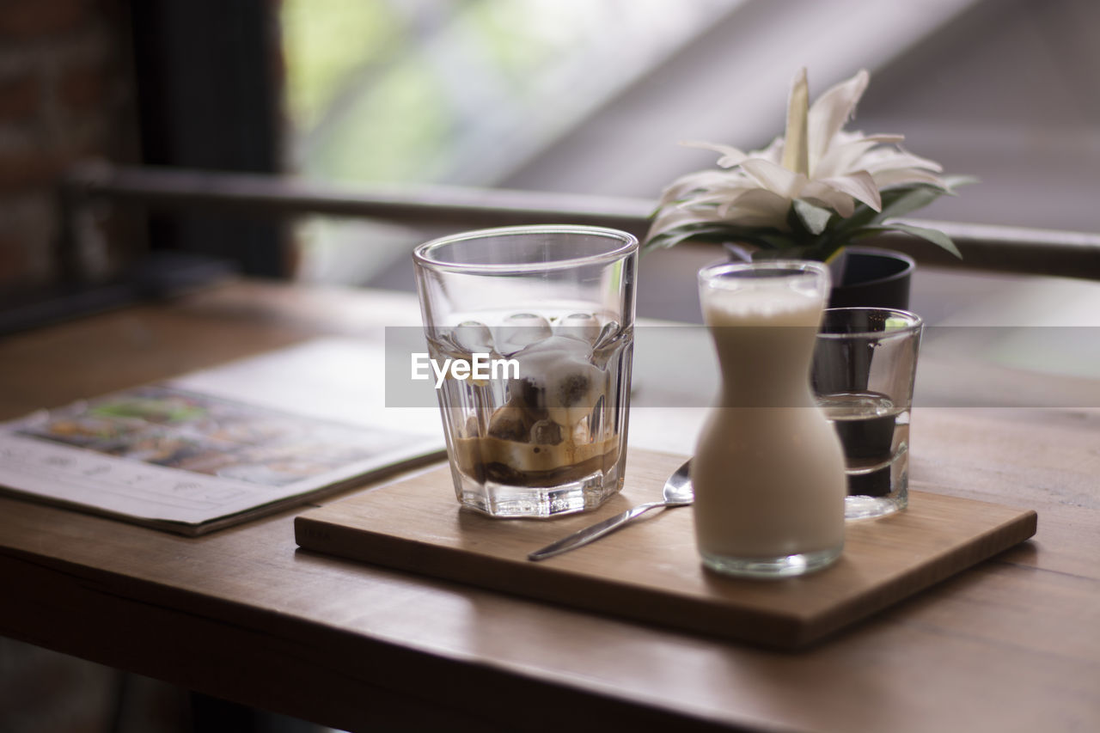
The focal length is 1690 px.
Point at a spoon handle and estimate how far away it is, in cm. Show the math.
Position in the image: (592, 532)
Edges: (528, 559), (663, 502)
Apparent span = √((663 - 528)² + (559 - 502)²) = 147 px
True span ≈ 5.7 cm
Depth = focal length · true span / apparent span = 1690 · 5.7 / 147 = 65.5 cm
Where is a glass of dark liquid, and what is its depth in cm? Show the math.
Position in the image: (870, 400)
Edges: (861, 308), (876, 516)
Apparent span = √((876 - 861)² + (516 - 308)²) = 209 px
True span ≈ 8.2 cm
Depth = focal length · true span / apparent span = 1690 · 8.2 / 209 = 66.3 cm
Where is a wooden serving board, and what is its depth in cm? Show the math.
Position in the image: (663, 555)
Edges: (295, 533), (1032, 533)
Apparent span = 1032 - 295 = 737 px
True span ≈ 27.7 cm
Depth = focal length · true span / apparent span = 1690 · 27.7 / 737 = 63.5 cm
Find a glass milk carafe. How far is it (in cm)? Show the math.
Position in the image: (766, 426)
Edges: (761, 263), (770, 576)
Apparent span = √((770 - 761)² + (576 - 263)²) = 313 px
True span ≈ 11.2 cm
Depth = focal length · true span / apparent span = 1690 · 11.2 / 313 = 60.5 cm
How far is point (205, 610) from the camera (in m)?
0.646
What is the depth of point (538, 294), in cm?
69.1
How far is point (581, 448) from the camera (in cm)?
68.5
